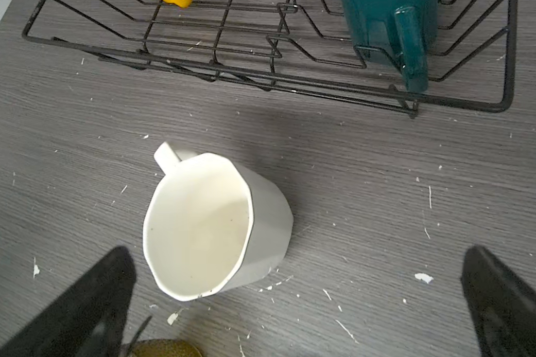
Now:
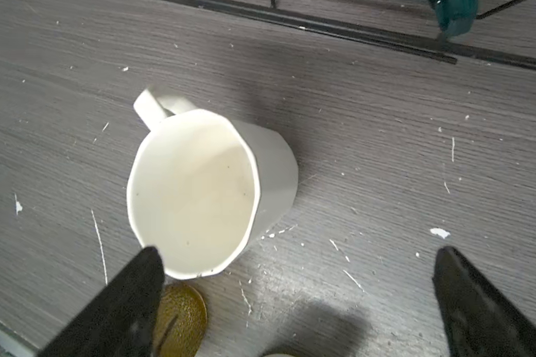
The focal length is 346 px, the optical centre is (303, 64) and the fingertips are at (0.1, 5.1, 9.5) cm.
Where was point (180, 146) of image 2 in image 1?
[191, 190]
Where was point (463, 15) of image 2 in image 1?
[417, 74]
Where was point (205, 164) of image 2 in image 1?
[211, 214]
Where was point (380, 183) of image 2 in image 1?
[367, 232]
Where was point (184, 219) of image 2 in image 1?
[189, 257]
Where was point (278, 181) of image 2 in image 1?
[271, 219]
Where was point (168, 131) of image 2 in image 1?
[182, 174]
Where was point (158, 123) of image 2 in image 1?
[173, 167]
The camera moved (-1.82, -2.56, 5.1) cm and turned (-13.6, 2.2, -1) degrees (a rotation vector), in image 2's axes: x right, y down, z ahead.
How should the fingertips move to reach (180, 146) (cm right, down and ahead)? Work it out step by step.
In image 1: (191, 190)
Lens distortion: small, but non-square pixels can throw off triangulation
Estimated depth ≈ 22.8 cm
Right of the camera ≈ -8.1 cm
Down from the camera ≈ 5.0 cm
Offset = (right, down, depth) − fingertips = (-8.1, 5.0, 22.8) − (0.1, 5.1, 9.5) = (-8.2, -0.1, 13.3) cm
If I closed now, would that point be between the fingertips? no
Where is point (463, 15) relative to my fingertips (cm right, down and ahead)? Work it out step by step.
In image 1: (417, 74)
Lens distortion: small
With the camera's turn undone = (417, 74) rotated by (13.6, -2.2, 1) degrees = (405, -7)
Disparity in x = 405 − 463 = -58 px
Pixels from centre = 405 − 303 = 102 px
Depth = (focal length × move right − pixels from centre × move ahead) ÷ disparity = (346 × (-1.82) − 102 × 5.1) ÷ (-58) = (-629.72 − 520.2) ÷ (-58) = -1149.92 ÷ (-58) = 19.8 cm
Right of the camera = (x − centre x) × depth ÷ focal length = (463 − 303) × 19.8 ÷ 346 = 9.2 cm
Down from the camera = (y − centre y) × depth ÷ focal length = (15 − 64) × 19.8 ÷ 346 = -2.8 cm
Offset = (right, down, depth) − fingertips = (9.2, -2.8, 19.8) − (0.1, 5.1, 9.5) = (9.1, -7.9, 10.3) cm
If I closed now, would that point be between the fingertips? no
